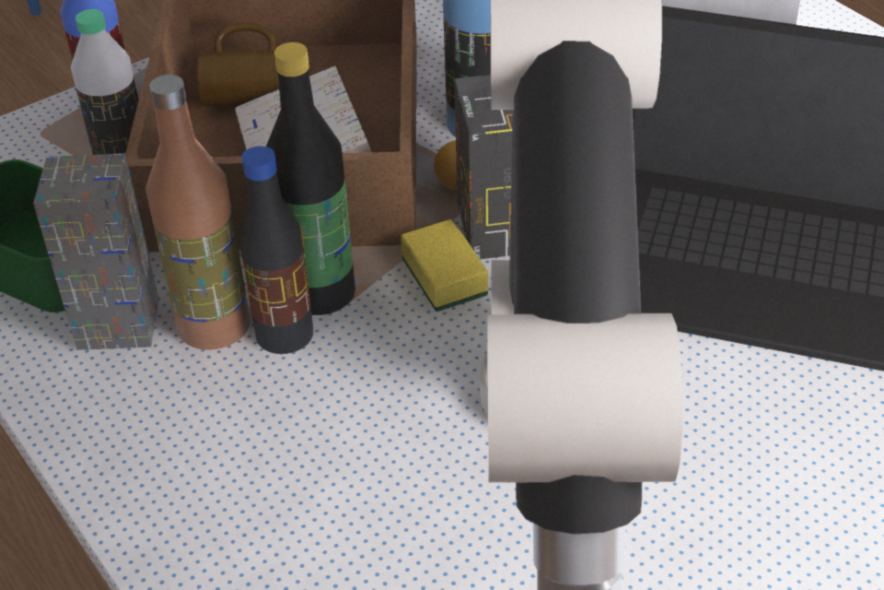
Prompt: the depth at the box at [482, 167]? Use metres.
Response: 1.43

Prompt: ok so point [7, 489] and the bottle at [312, 183], which one is further away from the camera in this shot
Response: point [7, 489]

Prompt: Say which is more distant from the camera: point [133, 570] or point [641, 382].
Response: point [133, 570]

